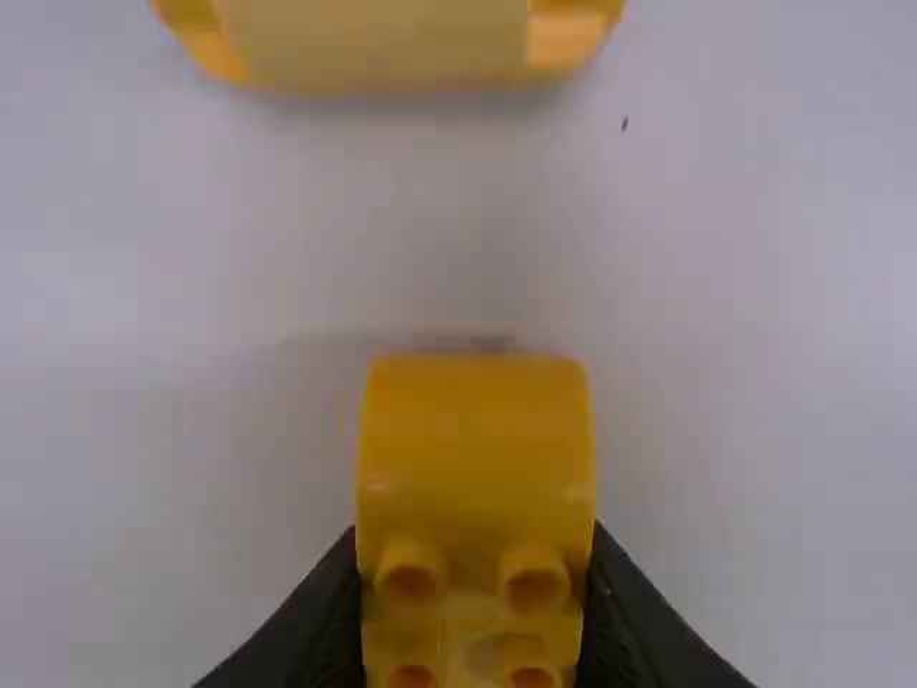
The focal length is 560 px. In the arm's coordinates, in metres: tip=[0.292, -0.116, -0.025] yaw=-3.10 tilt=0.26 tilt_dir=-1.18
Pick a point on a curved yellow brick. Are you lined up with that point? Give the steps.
Curved yellow brick: pixel (476, 430)
Going straight down, the gripper lands at: (473, 552)
Gap right in the picture ≈ 0.001 m
Gap up in the picture ≈ 0.027 m
Picture right, in the arm's axes = (cos(yaw), sin(yaw)) = (cos(-3.10), sin(-3.10)) = (-0.999, -0.042)
Picture up, in the arm's axes = (-sin(yaw), cos(yaw)) = (0.042, -0.999)
Move = gap right · picture right + gap up · picture up = 0.001 · (-0.999, -0.042) + 0.027 · (0.042, -0.999) = (0.000, -0.027) m
Target = tip + move = (0.292, -0.116) + (0.000, -0.027) = (0.292, -0.143) m
Distance to move = √(0.000² + (-0.027)²) = 0.027 m
Lined up (within 0.02 m)? 0.027 ≥ 0.02, so no
